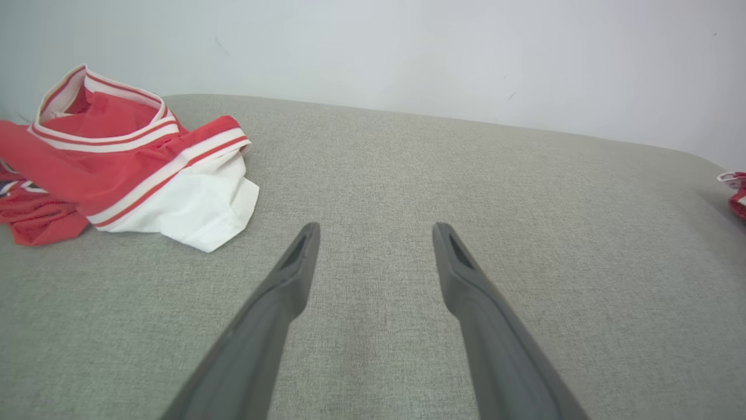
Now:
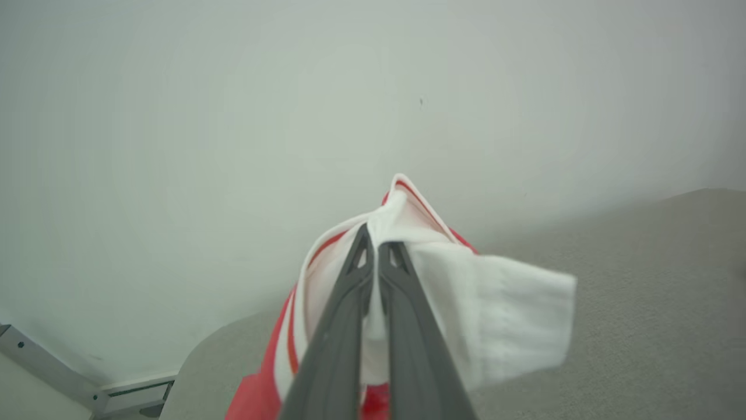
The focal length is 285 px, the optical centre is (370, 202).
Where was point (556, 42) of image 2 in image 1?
out of view
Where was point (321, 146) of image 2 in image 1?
out of view
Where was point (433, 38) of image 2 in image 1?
out of view
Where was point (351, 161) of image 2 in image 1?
out of view
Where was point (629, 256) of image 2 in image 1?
[588, 146]
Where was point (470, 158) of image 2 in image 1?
[480, 23]
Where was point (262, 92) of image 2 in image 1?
out of view
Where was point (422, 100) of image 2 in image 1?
out of view
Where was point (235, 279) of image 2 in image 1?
[193, 68]
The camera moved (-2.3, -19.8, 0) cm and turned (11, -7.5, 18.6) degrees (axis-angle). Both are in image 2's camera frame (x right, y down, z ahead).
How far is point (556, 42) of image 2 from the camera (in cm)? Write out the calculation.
Same point in image 1: out of view, so can't triangulate
Estimated depth ≈ 45.0 cm
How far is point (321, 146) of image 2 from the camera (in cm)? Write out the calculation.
Same point in image 1: out of view, so can't triangulate
Estimated depth ≈ 48.4 cm
